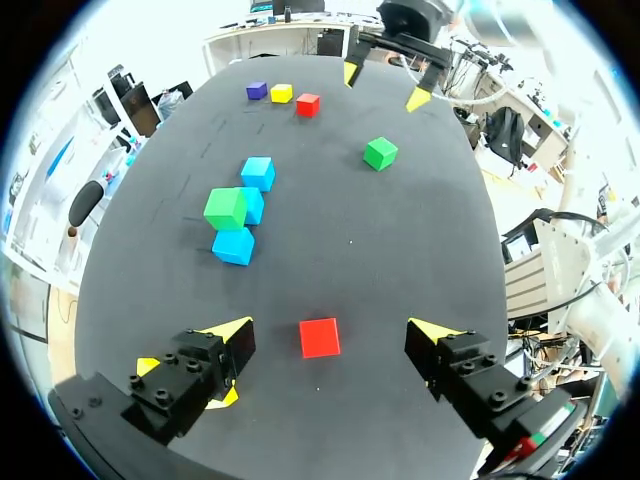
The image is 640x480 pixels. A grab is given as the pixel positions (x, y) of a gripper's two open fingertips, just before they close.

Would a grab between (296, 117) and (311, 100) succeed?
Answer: Yes

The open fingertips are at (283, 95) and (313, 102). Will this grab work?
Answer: No

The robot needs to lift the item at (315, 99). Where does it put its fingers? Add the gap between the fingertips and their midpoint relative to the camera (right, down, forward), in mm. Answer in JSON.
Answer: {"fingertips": [[294, 106], [322, 111]], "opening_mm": 54, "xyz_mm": [-37, -234, 307]}

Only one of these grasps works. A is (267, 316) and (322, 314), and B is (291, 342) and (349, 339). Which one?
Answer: B

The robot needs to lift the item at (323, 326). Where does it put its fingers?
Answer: [[291, 339], [347, 335]]

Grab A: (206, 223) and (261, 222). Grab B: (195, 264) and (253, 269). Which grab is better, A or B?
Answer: A

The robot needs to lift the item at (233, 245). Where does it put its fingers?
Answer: [[201, 218], [269, 222]]

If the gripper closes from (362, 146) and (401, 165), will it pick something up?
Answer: Yes

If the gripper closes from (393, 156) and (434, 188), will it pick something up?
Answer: No

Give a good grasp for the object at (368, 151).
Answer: [[358, 145], [399, 173]]

